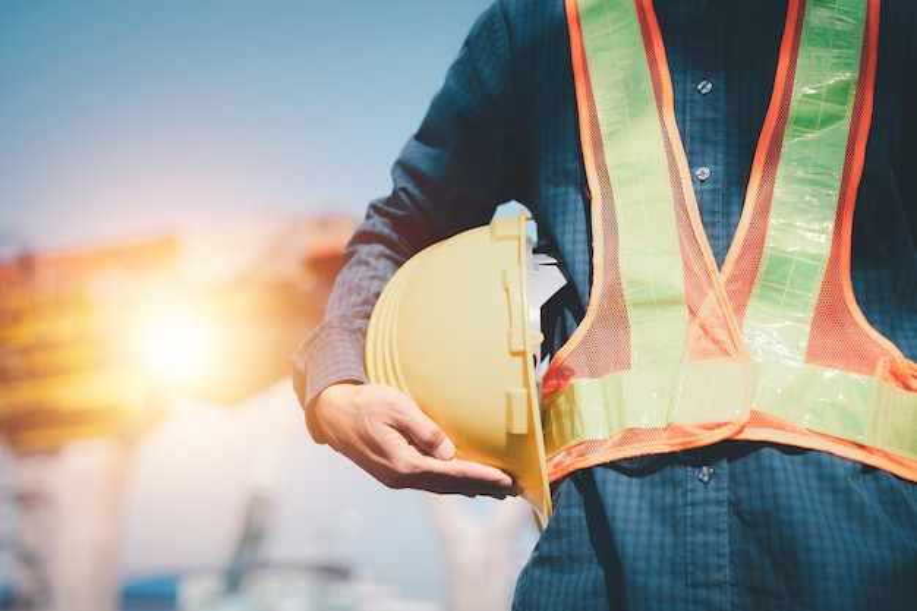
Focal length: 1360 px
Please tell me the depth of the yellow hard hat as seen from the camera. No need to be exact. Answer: About 111 centimetres from the camera.
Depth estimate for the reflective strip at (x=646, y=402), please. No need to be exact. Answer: Somewhere near 102 centimetres.
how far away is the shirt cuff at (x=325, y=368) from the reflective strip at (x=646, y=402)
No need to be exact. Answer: Roughly 31 centimetres in a straight line.
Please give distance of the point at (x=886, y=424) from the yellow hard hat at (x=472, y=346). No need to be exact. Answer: ~33 centimetres
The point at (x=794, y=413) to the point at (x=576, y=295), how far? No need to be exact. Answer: Close to 22 centimetres.
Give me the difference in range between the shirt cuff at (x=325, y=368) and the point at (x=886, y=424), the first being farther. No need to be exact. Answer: by 22 centimetres
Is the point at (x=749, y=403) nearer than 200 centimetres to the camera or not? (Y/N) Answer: Y
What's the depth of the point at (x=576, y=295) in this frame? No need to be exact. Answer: 112 centimetres, roughly.
